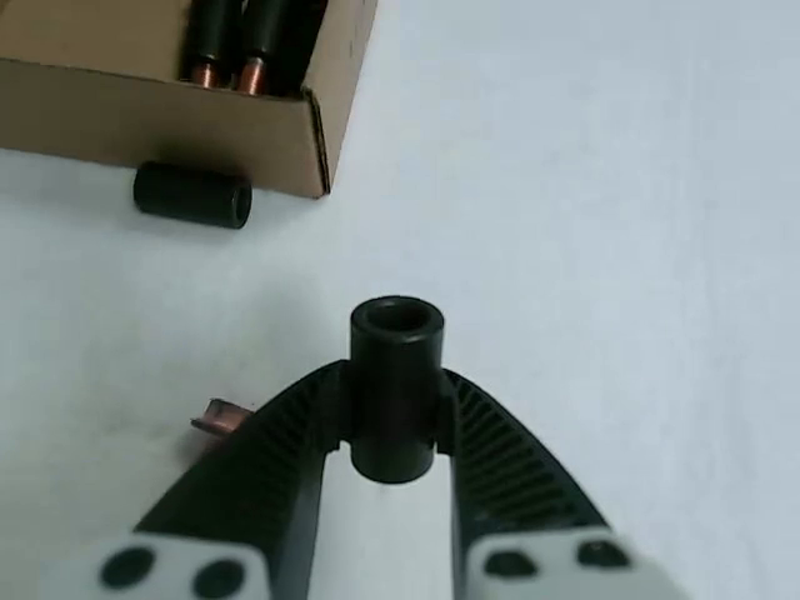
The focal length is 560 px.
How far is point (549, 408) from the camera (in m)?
0.177
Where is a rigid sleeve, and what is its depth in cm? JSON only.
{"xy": [395, 338], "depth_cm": 11.5}
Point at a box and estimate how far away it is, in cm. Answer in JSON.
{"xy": [161, 119], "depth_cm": 17.2}
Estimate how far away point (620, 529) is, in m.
0.166
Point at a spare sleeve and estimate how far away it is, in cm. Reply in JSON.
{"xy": [193, 195], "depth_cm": 18.3}
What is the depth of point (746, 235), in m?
0.200
